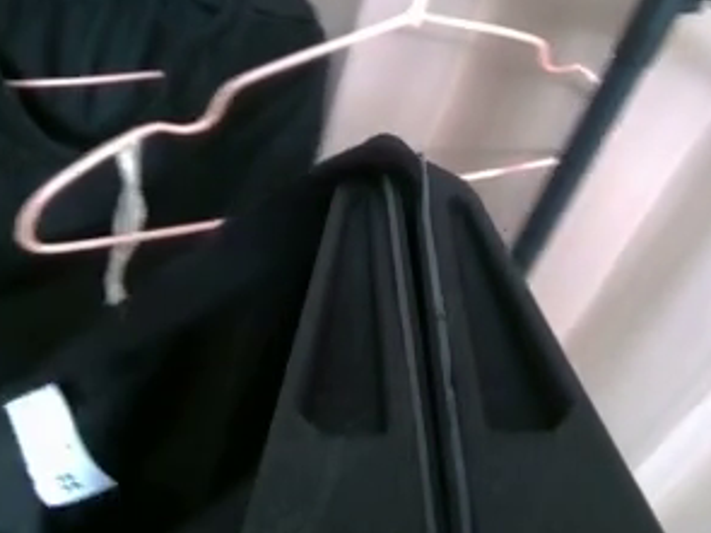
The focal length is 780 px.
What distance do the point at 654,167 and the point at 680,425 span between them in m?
0.26

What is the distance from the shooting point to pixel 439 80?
2.269ft

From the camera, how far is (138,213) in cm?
58.7

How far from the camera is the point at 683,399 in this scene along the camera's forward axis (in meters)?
0.77

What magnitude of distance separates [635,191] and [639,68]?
0.34m

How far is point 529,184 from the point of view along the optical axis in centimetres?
66.8

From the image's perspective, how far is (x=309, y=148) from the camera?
680 millimetres

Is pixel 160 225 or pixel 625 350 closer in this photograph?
pixel 160 225

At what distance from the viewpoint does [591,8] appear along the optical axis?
1.916 ft

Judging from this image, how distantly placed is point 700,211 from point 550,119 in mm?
180

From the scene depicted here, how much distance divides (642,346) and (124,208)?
0.52 m

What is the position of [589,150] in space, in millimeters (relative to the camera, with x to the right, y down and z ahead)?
(132, -65, 441)

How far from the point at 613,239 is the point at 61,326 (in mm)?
514

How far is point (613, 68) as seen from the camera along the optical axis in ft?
1.35

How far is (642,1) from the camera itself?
390 millimetres

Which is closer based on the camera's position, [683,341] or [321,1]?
[321,1]

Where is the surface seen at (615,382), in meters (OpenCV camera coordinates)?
(0.272, 0.120, 0.830)

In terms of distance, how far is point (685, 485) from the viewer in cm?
89.5

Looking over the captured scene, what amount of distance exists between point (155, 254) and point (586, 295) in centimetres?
45.0

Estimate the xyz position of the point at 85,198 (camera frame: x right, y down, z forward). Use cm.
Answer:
(-19.3, -4.9, 56.3)
